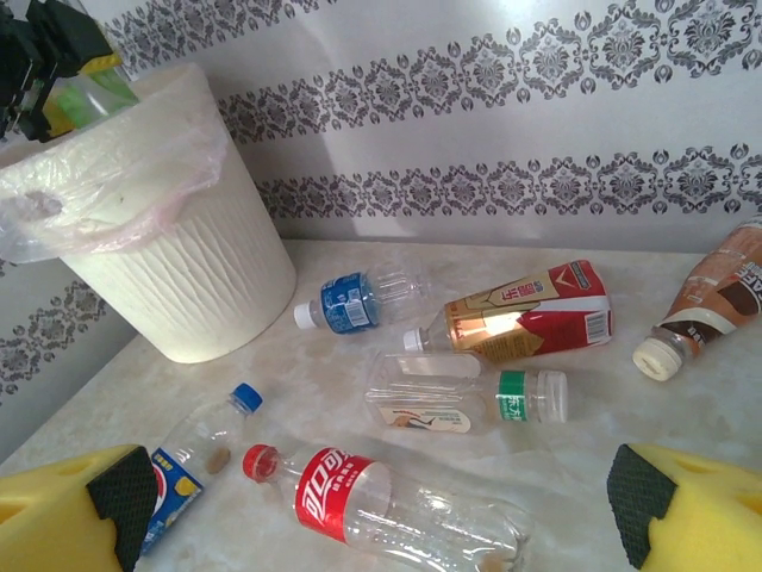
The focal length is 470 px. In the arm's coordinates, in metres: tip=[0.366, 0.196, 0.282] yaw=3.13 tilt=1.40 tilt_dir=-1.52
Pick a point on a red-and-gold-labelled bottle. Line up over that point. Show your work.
Red-and-gold-labelled bottle: at (524, 312)
Where the gripper would land: below the picture
Error right in the picture ≈ 0.058 m
Error up in the picture ≈ 0.255 m
Picture right, in the arm's axes = (cos(yaw), sin(yaw)) = (cos(3.13), sin(3.13)) = (-1.000, 0.012)
Picture up, in the arm's axes = (-sin(yaw), cos(yaw)) = (-0.012, -1.000)
Move = error right * picture right + error up * picture up = 0.058 * (-1.000, 0.012) + 0.255 * (-0.012, -1.000) = (-0.061, -0.254) m
Goal = tip + move = (0.366, 0.196) + (-0.061, -0.254) = (0.305, -0.058) m
Distance to move = sqrt((-0.061)^2 + (-0.254)^2) = 0.261 m
Lined up before the move (within 0.02 m)? 0.261 >= 0.02, so no
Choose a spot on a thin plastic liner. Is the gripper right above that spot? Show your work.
Thin plastic liner: at (132, 179)
Where the gripper would land: below the picture
Error right in the picture ≈ -0.252 m
Error up in the picture ≈ 0.366 m
Picture right, in the arm's axes = (cos(yaw), sin(yaw)) = (cos(3.13), sin(3.13)) = (-1.000, 0.012)
Picture up, in the arm's axes = (-sin(yaw), cos(yaw)) = (-0.012, -1.000)
Move = error right * picture right + error up * picture up = -0.252 * (-1.000, 0.012) + 0.366 * (-0.012, -1.000) = (0.248, -0.369) m
Goal = tip + move = (0.366, 0.196) + (0.248, -0.369) = (0.614, -0.173) m
Distance to move = sqrt(0.248^2 + (-0.369)^2) = 0.445 m
Lined up (within 0.02 m)? 0.445 >= 0.02, so no
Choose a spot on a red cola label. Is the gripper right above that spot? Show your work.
Red cola label: at (322, 490)
Where the gripper would land: below the picture
Error right in the picture ≈ -0.118 m
Error up in the picture ≈ 0.132 m
Picture right, in the arm's axes = (cos(yaw), sin(yaw)) = (cos(3.13), sin(3.13)) = (-1.000, 0.012)
Picture up, in the arm's axes = (-sin(yaw), cos(yaw)) = (-0.012, -1.000)
Move = error right * picture right + error up * picture up = -0.118 * (-1.000, 0.012) + 0.132 * (-0.012, -1.000) = (0.116, -0.133) m
Goal = tip + move = (0.366, 0.196) + (0.116, -0.133) = (0.482, 0.063) m
Distance to move = sqrt(0.116^2 + (-0.133)^2) = 0.176 m
Lined up (within 0.02 m)? 0.176 >= 0.02, so no
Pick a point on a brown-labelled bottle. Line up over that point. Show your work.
Brown-labelled bottle: at (703, 299)
Where the gripper would land: below the picture
Error right in the picture ≈ 0.192 m
Error up in the picture ≈ 0.235 m
Picture right, in the arm's axes = (cos(yaw), sin(yaw)) = (cos(3.13), sin(3.13)) = (-1.000, 0.012)
Picture up, in the arm's axes = (-sin(yaw), cos(yaw)) = (-0.012, -1.000)
Move = error right * picture right + error up * picture up = 0.192 * (-1.000, 0.012) + 0.235 * (-0.012, -1.000) = (-0.195, -0.233) m
Goal = tip + move = (0.366, 0.196) + (-0.195, -0.233) = (0.171, -0.037) m
Distance to move = sqrt((-0.195)^2 + (-0.233)^2) = 0.304 m
Lined up before the move (within 0.02 m)? 0.304 >= 0.02, so no
